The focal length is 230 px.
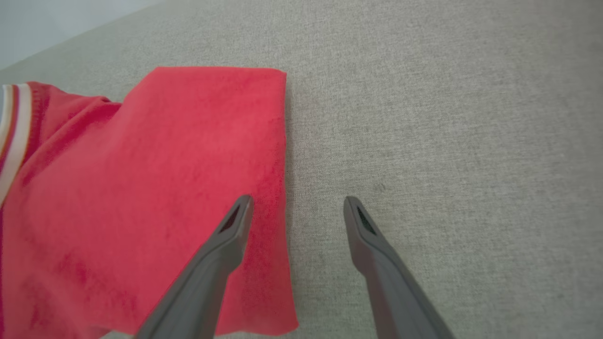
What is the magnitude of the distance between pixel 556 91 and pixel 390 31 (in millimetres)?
114

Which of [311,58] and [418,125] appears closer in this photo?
[418,125]

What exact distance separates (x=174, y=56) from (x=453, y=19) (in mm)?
249

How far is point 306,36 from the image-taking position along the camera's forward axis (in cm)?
19.3

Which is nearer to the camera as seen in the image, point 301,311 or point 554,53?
point 301,311

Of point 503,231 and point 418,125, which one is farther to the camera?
point 418,125

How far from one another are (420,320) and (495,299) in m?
0.084

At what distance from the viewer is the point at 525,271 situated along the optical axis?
0.108 meters

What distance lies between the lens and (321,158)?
14.9 cm

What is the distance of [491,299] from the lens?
0.108m

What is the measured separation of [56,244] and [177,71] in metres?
0.120

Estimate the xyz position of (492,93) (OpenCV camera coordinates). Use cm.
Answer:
(12.2, -4.8, 14.3)

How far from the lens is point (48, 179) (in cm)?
13.3

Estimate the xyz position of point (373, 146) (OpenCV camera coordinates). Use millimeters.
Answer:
(45, -14, 145)

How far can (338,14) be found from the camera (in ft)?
0.643

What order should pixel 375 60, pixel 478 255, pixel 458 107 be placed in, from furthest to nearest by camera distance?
pixel 375 60 → pixel 458 107 → pixel 478 255

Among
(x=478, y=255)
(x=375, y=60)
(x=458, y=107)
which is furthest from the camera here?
(x=375, y=60)

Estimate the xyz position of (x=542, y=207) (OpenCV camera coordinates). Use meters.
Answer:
(0.126, 0.020, 0.116)

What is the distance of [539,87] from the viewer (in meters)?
0.139

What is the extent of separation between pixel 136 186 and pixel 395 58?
186 millimetres

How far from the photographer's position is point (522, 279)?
10.8cm

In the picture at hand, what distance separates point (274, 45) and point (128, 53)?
7.41 inches

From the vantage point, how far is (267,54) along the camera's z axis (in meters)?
0.194
